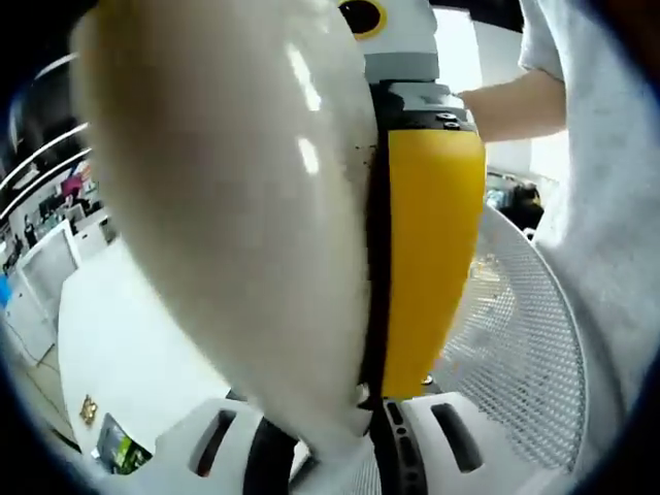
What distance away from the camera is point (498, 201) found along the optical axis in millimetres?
1294

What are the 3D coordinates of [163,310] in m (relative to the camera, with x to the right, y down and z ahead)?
(-0.348, 0.129, 0.331)

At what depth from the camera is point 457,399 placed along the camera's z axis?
0.051 metres

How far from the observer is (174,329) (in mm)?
296

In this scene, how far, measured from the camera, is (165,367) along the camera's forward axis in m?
0.227

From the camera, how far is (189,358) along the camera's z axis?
9.89 inches

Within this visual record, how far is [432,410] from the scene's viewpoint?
0.051 m

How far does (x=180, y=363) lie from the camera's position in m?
0.240

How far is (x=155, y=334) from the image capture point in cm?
27.7

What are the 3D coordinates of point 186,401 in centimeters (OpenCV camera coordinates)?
(-20.1, 20.9, 18.8)

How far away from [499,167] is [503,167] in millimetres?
49

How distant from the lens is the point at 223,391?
21.4cm

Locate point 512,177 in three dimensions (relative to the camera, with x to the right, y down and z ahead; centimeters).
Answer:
(173.7, -67.8, 153.4)
